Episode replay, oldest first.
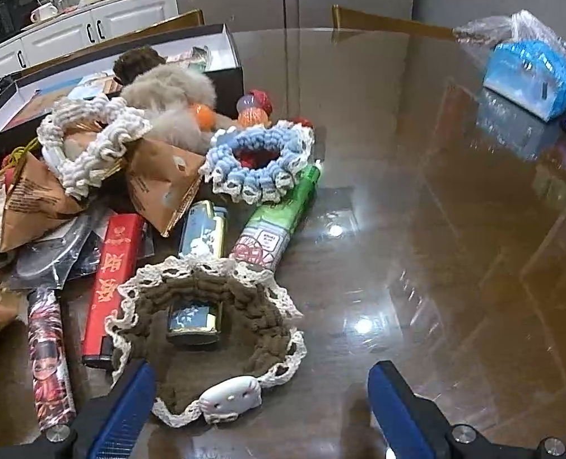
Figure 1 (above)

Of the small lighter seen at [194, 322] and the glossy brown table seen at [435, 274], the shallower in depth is the small lighter.
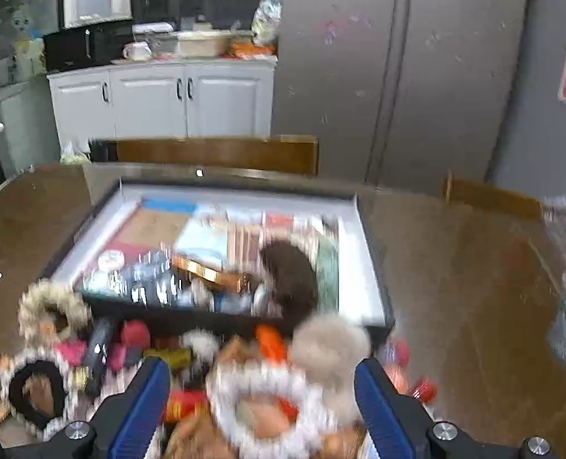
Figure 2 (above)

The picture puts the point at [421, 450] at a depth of 6.4 centimeters.
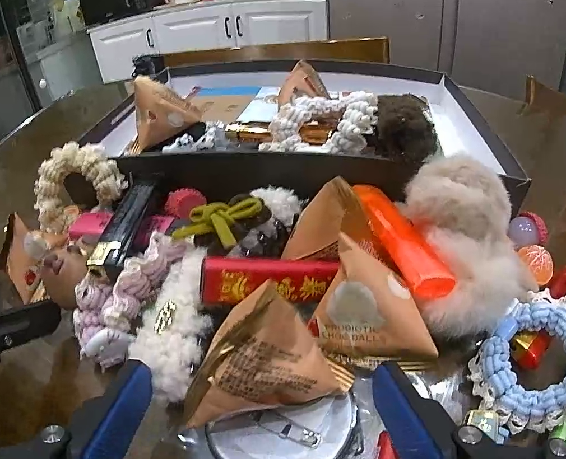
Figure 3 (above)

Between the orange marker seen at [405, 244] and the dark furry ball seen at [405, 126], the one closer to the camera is the orange marker.
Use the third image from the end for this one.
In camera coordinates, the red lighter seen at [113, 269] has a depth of 14.3 centimeters.
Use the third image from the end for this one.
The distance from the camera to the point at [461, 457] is 5.9 centimeters.
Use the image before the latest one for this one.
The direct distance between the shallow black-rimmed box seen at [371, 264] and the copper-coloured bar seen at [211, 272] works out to 15.4 centimeters.
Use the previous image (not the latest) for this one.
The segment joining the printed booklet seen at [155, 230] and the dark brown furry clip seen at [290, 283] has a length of 20.5 centimeters.
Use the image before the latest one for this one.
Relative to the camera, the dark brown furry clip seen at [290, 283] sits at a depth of 24.3 centimeters.
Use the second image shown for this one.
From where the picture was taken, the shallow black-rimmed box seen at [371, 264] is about 33.1 centimeters away.
